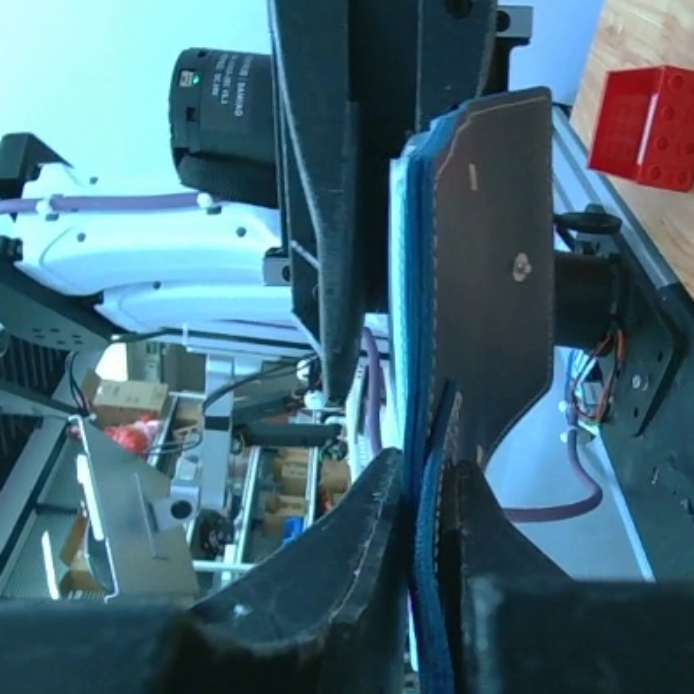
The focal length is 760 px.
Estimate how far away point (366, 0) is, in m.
0.198
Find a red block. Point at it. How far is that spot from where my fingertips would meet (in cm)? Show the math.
Where the fingertips would meet: pixel (429, 466), depth: about 14.9 cm
Red block: pixel (656, 115), depth: about 41.5 cm
Forward = object depth - fingertip depth = 41.5 - 14.9 = 26.6 cm
Right of the fingertips: about 11.4 cm
Down from the fingertips: about -16.1 cm
Straight-line distance = sqrt(forward^2 + right^2 + down^2) = sqrt(26.6^2 + 11.4^2 + (-16.1)^2) = 33.1 cm
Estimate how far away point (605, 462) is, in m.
0.498
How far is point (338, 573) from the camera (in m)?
0.085
